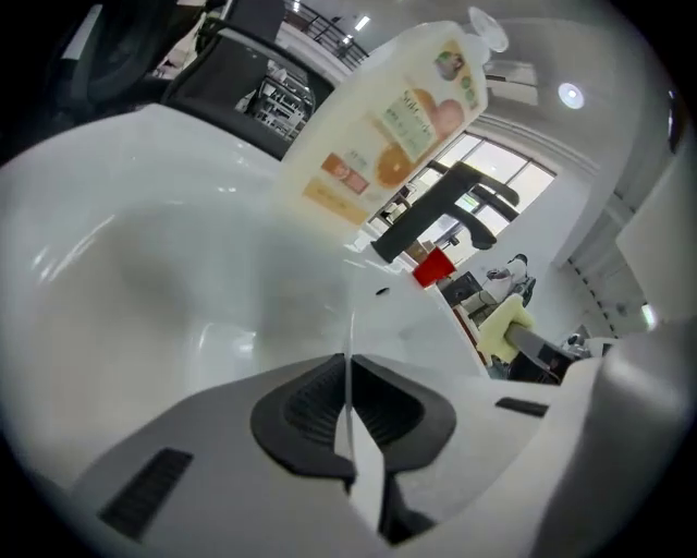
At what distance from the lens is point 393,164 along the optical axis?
0.118 m

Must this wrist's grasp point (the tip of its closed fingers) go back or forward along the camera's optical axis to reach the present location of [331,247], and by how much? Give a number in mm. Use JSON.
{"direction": "forward", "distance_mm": 53}

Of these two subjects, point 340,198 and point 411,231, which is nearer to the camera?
point 340,198

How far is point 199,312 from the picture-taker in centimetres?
12.8

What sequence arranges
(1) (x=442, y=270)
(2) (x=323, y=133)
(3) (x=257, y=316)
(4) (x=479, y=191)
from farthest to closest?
(4) (x=479, y=191), (1) (x=442, y=270), (3) (x=257, y=316), (2) (x=323, y=133)

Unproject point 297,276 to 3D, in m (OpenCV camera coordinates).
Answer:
(-0.049, 0.000, 0.163)

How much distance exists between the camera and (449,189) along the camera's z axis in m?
0.180

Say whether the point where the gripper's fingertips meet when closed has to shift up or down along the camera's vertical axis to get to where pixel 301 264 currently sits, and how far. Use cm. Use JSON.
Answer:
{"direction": "up", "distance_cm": 6.5}

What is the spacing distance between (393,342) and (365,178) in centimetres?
31.9

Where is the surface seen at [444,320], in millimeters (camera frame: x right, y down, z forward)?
(241, 110, 359)

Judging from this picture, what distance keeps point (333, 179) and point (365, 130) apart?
0.042 metres

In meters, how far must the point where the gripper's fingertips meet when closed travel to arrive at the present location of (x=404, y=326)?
0.263

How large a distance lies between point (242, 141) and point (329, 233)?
0.487 ft

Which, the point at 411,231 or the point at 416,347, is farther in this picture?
the point at 416,347

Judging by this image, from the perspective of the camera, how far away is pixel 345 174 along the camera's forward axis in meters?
0.114

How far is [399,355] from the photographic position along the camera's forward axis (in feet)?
1.048

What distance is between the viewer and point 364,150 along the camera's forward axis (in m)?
0.103

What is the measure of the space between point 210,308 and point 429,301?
1.193ft

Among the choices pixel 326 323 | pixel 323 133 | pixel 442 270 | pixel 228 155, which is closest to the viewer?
pixel 323 133

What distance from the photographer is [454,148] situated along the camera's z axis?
12.605 feet

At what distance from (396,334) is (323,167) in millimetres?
341

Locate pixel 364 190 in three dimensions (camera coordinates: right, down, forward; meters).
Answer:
(0.015, -0.073, 0.131)

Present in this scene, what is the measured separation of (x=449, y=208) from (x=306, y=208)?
0.588 ft

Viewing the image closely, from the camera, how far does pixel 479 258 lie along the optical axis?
285.0 cm

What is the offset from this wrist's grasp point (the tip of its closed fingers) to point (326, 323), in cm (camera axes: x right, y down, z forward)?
(-3.5, 1.0, 10.3)

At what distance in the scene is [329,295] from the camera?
0.644 feet

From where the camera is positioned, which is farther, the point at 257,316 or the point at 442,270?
the point at 442,270
